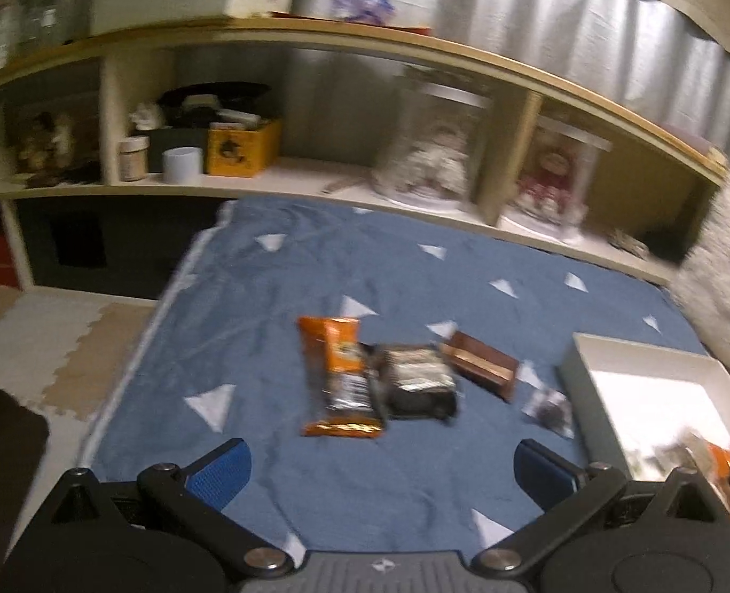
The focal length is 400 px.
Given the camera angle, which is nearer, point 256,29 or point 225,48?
point 256,29

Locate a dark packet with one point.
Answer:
[418, 382]

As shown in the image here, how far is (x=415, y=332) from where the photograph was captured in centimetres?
40.9

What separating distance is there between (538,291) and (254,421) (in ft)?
1.40

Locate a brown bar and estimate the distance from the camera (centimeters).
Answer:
(483, 364), 38.1 centimeters

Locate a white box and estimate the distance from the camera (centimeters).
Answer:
[576, 377], 37.8 centimeters

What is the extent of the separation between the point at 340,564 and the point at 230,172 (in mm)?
714

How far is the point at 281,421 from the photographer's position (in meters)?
0.29

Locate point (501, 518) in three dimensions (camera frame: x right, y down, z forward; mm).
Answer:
(106, 169, 260)

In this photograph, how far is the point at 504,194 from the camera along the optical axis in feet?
2.05

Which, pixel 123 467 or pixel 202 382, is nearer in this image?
pixel 123 467

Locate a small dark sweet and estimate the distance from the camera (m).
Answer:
[549,411], 0.344 m

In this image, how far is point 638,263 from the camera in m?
0.71

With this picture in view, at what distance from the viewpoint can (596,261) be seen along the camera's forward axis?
0.68 m

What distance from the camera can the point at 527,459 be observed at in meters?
0.12

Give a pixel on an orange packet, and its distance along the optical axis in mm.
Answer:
(338,377), 308 mm

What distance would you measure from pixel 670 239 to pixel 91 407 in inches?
54.35

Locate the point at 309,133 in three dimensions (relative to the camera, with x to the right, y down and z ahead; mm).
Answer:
(-124, -369, 839)

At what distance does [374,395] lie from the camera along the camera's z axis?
308 mm

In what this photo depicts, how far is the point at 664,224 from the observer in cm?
86.3

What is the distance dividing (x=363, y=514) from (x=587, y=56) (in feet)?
3.38

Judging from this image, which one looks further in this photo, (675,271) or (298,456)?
(675,271)
